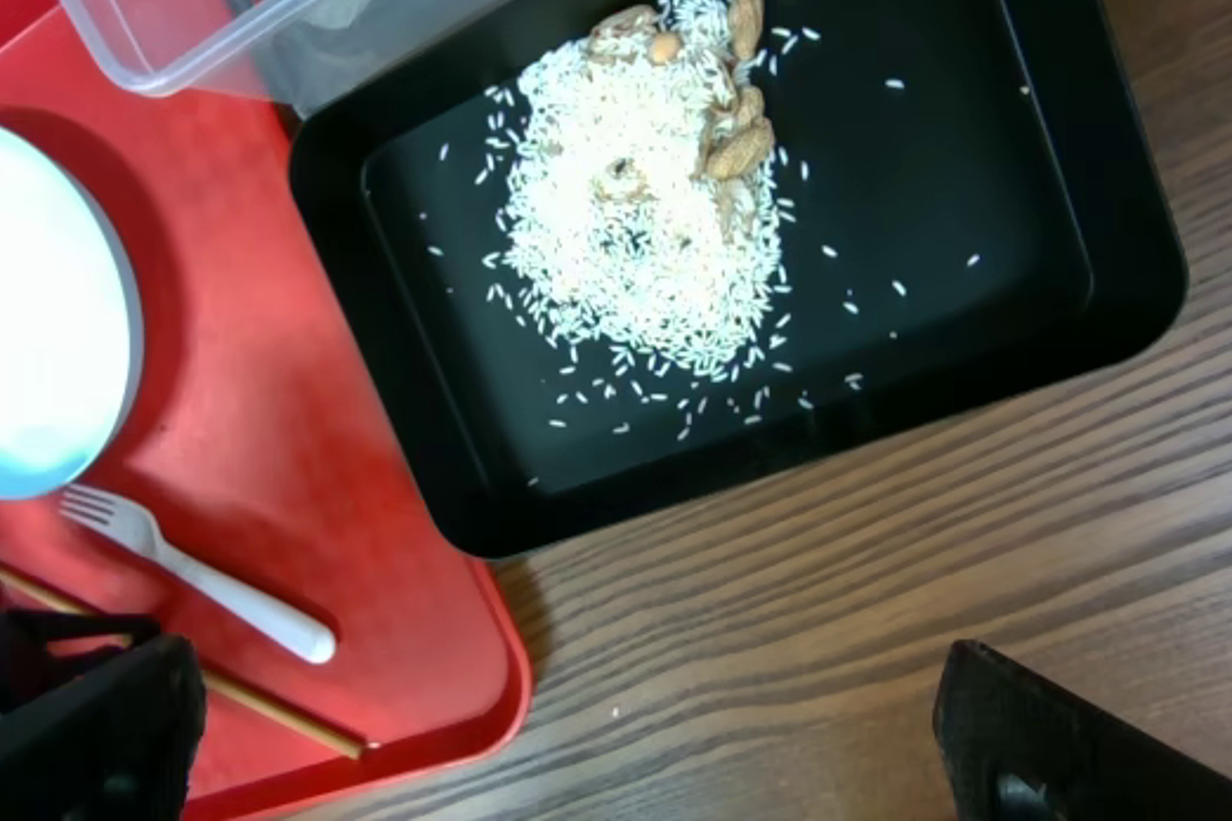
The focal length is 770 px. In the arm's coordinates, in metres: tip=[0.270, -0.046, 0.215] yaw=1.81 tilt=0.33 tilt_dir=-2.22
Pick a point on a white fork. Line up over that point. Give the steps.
White fork: pixel (95, 510)
Where the gripper would land: (688, 385)
Offset right in the image ≈ -0.298 m
Offset up in the image ≈ -0.077 m
Image right, in the arm's axes = (cos(yaw), sin(yaw)) = (cos(1.81), sin(1.81)) = (-0.237, 0.972)
Image up, in the arm's axes = (-sin(yaw), cos(yaw)) = (-0.972, -0.237)
Move = offset right × image right + offset up × image up = -0.298 × (-0.237, 0.972) + (-0.077) × (-0.972, -0.237) = (0.145, -0.271) m
Target = tip + move = (0.270, -0.046) + (0.145, -0.271) = (0.415, -0.317) m
Length of the move = √(0.145² + (-0.271)²) = 0.307 m
Lined up before the move (within 0.02 m)? 0.307 ≥ 0.02, so no
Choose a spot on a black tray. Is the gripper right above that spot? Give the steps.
Black tray: pixel (966, 168)
Where the gripper would land: (688, 385)
Offset right in the image ≈ 0.097 m
Offset up in the image ≈ 0.084 m
Image right, in the arm's axes = (cos(yaw), sin(yaw)) = (cos(1.81), sin(1.81)) = (-0.237, 0.972)
Image up, in the arm's axes = (-sin(yaw), cos(yaw)) = (-0.972, -0.237)
Move = offset right × image right + offset up × image up = 0.097 × (-0.237, 0.972) + 0.084 × (-0.972, -0.237) = (-0.105, 0.074) m
Target = tip + move = (0.270, -0.046) + (-0.105, 0.074) = (0.165, 0.028) m
Length of the move = √((-0.105)² + 0.074²) = 0.128 m
Lined up (within 0.02 m)? 0.128 ≥ 0.02, so no
